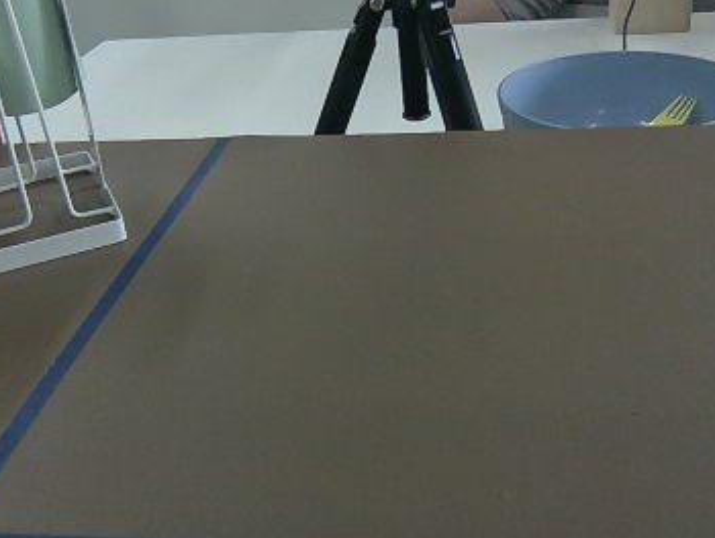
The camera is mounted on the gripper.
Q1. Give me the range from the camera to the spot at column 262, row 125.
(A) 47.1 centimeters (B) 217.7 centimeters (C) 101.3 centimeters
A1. C

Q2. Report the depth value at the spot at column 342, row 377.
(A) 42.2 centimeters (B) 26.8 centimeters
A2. A

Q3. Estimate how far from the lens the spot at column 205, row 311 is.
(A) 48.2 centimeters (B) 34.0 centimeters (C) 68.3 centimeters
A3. A

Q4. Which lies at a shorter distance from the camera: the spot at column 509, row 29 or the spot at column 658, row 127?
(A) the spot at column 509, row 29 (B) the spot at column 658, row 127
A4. B

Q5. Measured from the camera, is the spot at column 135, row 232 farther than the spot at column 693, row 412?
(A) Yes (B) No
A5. A

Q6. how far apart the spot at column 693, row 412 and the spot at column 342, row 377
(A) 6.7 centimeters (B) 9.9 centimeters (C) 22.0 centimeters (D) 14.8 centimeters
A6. D

